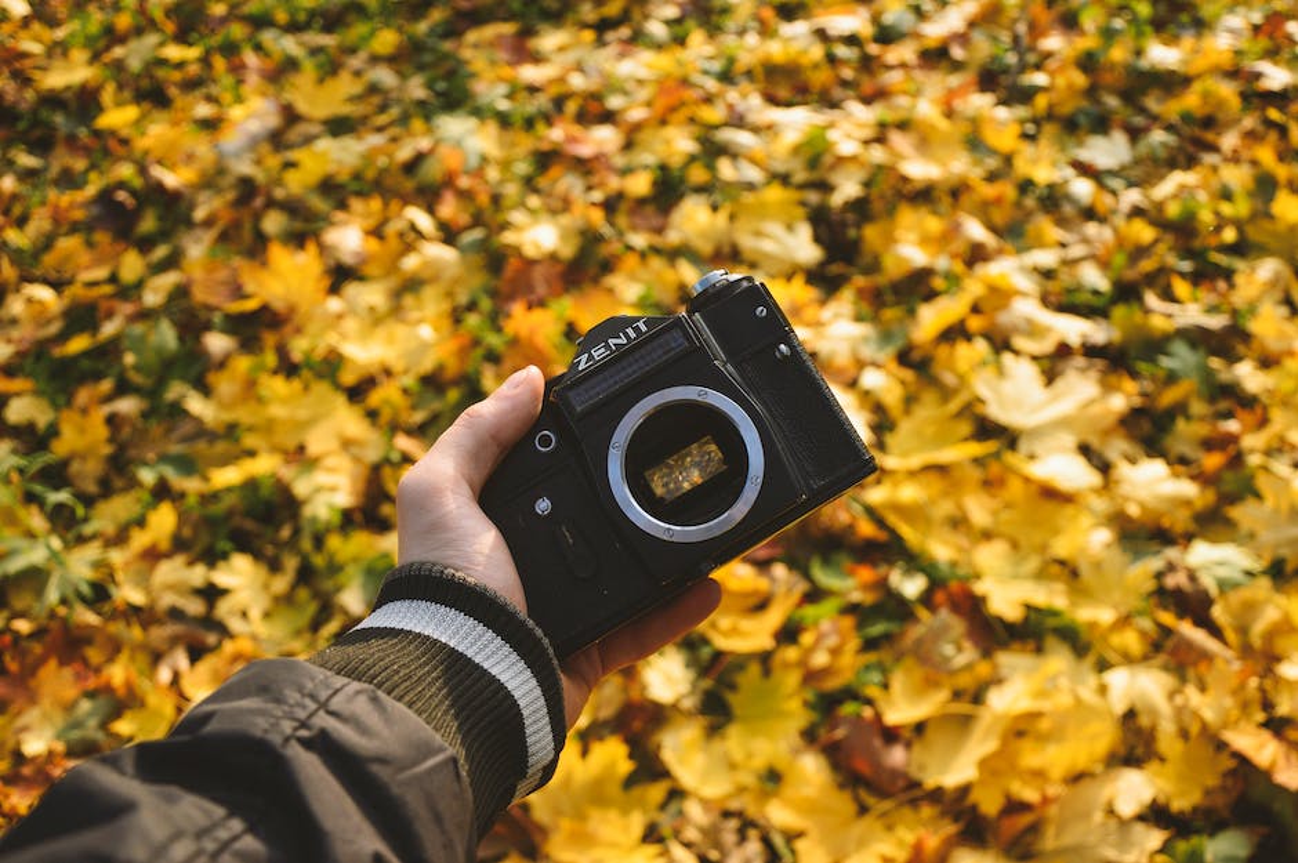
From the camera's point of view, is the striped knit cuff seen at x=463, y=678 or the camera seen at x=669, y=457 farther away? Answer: I think the camera.
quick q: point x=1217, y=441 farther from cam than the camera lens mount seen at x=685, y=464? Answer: yes
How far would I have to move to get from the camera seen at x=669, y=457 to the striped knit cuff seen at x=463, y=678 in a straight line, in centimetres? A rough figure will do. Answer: Somewhere around 12 centimetres.
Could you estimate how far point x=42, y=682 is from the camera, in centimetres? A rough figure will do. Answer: Roughly 49 centimetres from the viewpoint.
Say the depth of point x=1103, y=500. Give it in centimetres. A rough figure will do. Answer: Looks like 52 centimetres.
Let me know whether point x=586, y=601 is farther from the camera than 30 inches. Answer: no
